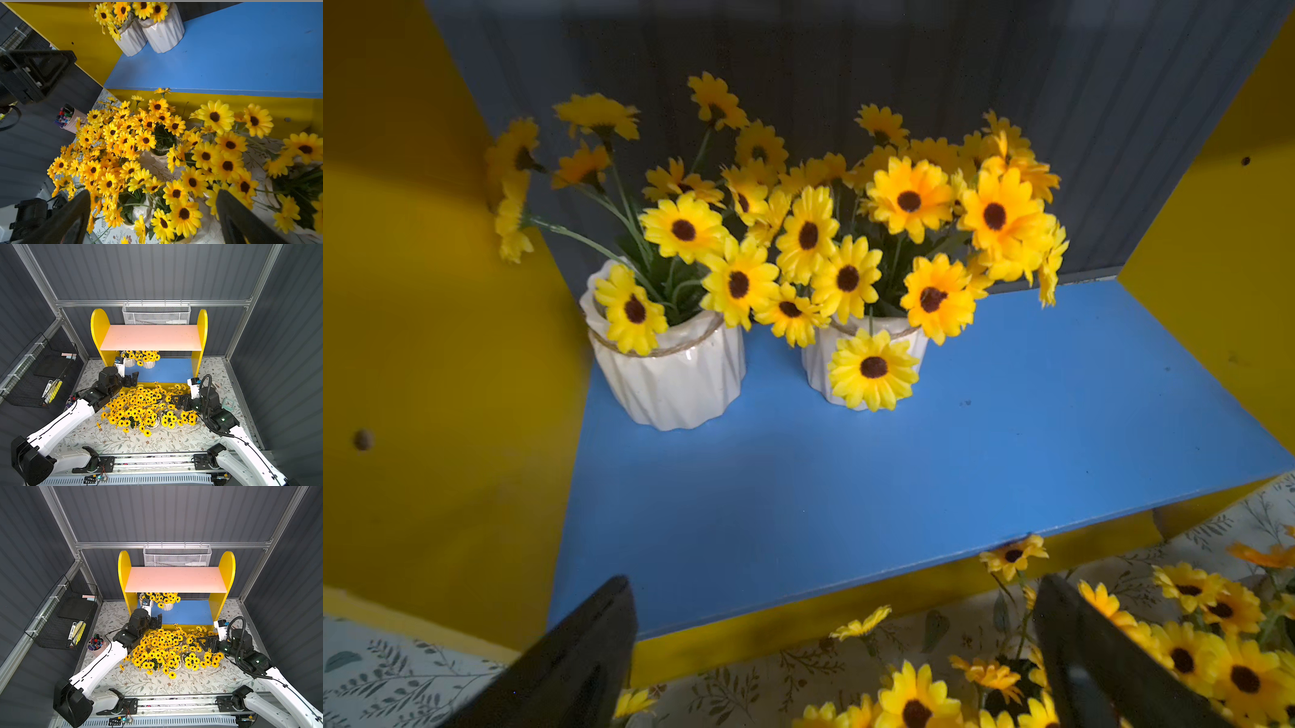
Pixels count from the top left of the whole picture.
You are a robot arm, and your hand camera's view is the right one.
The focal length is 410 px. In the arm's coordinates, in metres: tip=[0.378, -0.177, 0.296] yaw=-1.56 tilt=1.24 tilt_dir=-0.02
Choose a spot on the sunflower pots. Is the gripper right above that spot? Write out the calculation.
Sunflower pots: pixel (668, 378)
Going straight down, the gripper lands at: (810, 688)
Offset right in the picture ~ -0.089 m
Offset up in the picture ~ 0.131 m
Picture right, in the arm's axes = (cos(yaw), sin(yaw)) = (cos(-1.56), sin(-1.56)) = (0.011, -1.000)
Picture up, in the arm's axes = (-sin(yaw), cos(yaw)) = (1.000, 0.011)
Move = offset right * picture right + offset up * picture up = -0.089 * (0.011, -1.000) + 0.131 * (1.000, 0.011) = (0.130, 0.090) m
Target = tip + move = (0.378, -0.177) + (0.130, 0.090) = (0.508, -0.087) m
Length of the move = sqrt(0.130**2 + 0.090**2) = 0.158 m
Lined up (within 0.02 m)? 0.158 >= 0.02, so no
